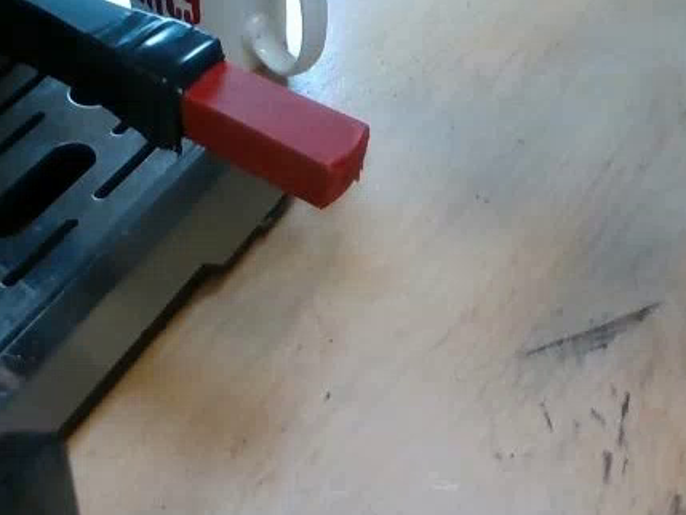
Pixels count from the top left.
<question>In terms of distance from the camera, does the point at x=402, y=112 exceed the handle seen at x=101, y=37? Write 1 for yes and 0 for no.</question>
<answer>1</answer>
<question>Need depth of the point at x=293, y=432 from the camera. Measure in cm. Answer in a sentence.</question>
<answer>The estimated depth of the point at x=293, y=432 from the camera is 36.3 cm.</answer>
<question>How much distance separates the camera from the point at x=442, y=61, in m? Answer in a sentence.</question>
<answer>Looking through the camera, the point at x=442, y=61 is about 0.528 m away.</answer>
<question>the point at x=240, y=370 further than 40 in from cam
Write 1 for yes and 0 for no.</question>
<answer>0</answer>
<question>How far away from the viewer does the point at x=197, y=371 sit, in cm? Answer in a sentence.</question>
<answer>The point at x=197, y=371 lies at roughly 38.1 cm from the camera.</answer>
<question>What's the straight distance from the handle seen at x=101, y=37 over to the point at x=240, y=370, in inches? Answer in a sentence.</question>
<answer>distance from the handle seen at x=101, y=37 to the point at x=240, y=370 is roughly 6.3 in</answer>
